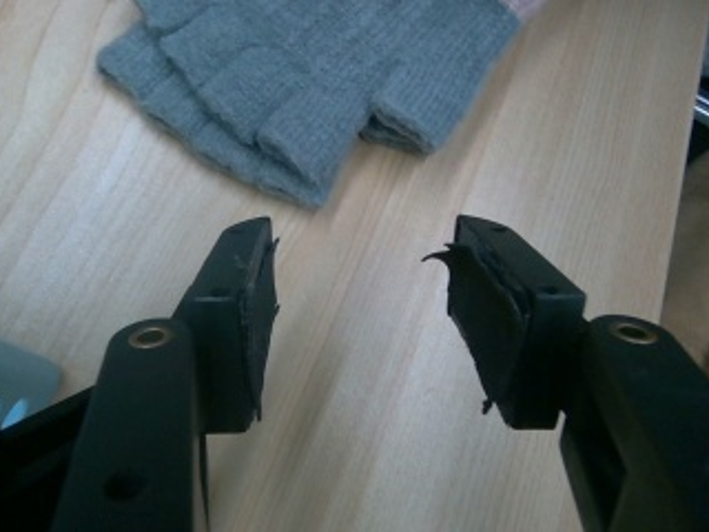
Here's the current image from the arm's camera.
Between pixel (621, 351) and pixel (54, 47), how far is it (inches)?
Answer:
7.6 inches
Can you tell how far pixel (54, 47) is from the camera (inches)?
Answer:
6.4 inches
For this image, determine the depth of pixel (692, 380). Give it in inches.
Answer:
2.5 inches
